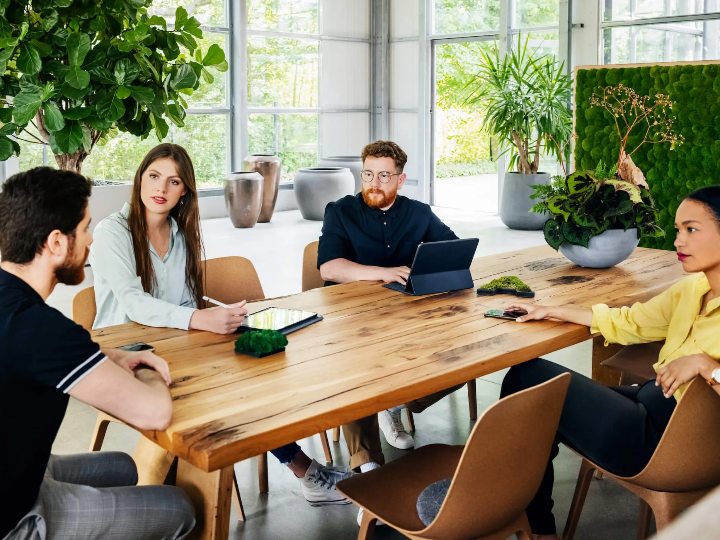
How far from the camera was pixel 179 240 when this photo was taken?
2902 millimetres

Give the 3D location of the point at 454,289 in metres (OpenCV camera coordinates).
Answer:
(0.35, 0.07, 3.04)

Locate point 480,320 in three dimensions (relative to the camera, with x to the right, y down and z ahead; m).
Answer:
(0.38, 0.16, 2.62)

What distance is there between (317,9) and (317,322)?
9.88 meters

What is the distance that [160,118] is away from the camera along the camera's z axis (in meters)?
3.80

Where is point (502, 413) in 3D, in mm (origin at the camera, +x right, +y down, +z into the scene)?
(290, 291, 1679)

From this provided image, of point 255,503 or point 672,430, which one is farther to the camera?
point 255,503

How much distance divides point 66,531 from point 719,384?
1552 mm

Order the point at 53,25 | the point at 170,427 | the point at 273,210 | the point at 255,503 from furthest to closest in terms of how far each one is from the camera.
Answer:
1. the point at 273,210
2. the point at 53,25
3. the point at 255,503
4. the point at 170,427

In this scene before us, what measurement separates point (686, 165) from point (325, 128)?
255 inches

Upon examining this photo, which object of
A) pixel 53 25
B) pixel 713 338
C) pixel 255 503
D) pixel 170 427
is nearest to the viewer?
pixel 170 427

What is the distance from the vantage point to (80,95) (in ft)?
11.8

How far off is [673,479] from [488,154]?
9.55 meters

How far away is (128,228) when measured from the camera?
2.76 m

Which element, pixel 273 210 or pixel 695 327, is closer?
pixel 695 327

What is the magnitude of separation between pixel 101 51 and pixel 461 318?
2076 mm

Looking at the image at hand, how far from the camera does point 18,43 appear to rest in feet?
11.3

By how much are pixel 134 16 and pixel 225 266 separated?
4.49 ft

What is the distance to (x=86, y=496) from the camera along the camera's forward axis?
1.81 m

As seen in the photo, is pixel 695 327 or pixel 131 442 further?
pixel 131 442

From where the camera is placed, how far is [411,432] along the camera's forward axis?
361 cm

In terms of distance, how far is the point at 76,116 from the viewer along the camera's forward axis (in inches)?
142

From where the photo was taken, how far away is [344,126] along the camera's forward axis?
12262mm
